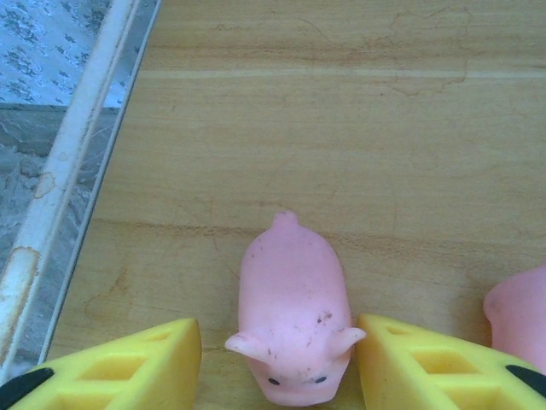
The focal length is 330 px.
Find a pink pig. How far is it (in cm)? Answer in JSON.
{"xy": [296, 337], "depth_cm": 7.6}
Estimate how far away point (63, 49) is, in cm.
46.2
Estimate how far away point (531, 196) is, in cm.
11.2
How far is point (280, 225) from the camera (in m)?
0.096
